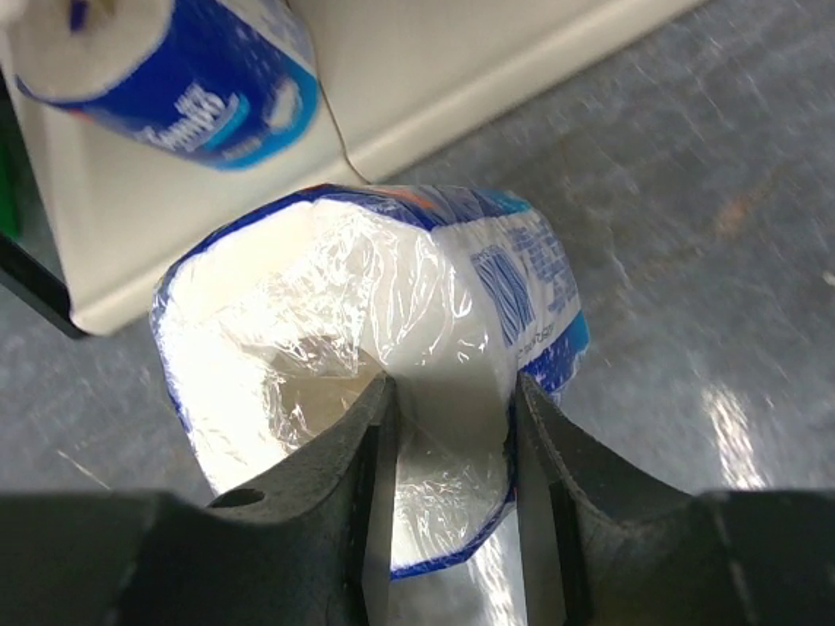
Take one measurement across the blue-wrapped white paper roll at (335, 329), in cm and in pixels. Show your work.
Real span ≈ 9.1 cm
Edge pixels: (185, 258), (506, 411)
Span in pixels = √((506 − 185)² + (411 − 258)²) = 356 px
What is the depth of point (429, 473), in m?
0.139
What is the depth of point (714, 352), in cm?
29.3
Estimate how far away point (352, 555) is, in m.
0.067
